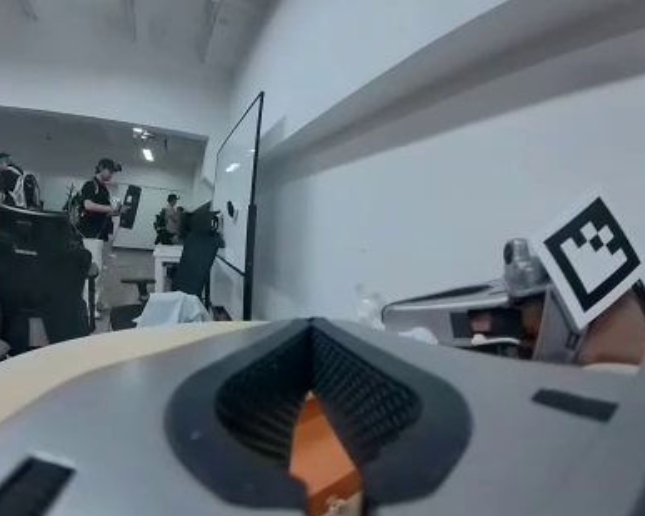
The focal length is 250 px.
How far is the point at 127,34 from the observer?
1730 mm

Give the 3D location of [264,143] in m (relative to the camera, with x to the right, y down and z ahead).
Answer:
(-0.344, -0.664, 1.344)

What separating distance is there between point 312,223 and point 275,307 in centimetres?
62.1

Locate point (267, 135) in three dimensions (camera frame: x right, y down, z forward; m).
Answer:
(-0.317, -0.698, 1.303)

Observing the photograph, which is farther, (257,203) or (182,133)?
(182,133)

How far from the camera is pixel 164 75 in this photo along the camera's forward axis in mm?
2148

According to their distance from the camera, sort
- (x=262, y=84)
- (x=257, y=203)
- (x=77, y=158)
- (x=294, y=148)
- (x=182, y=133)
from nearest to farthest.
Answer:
1. (x=294, y=148)
2. (x=262, y=84)
3. (x=257, y=203)
4. (x=182, y=133)
5. (x=77, y=158)

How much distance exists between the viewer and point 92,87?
5.677ft

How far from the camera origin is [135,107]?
2.077 meters

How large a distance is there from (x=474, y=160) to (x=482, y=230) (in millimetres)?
171

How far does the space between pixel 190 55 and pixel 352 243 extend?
3284 mm

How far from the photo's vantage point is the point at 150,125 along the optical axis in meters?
2.226

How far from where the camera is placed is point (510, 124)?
0.441 meters

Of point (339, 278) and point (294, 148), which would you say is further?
point (294, 148)

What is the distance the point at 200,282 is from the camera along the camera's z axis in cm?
140.6

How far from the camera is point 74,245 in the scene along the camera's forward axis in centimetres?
77.6

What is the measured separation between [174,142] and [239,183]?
3726mm
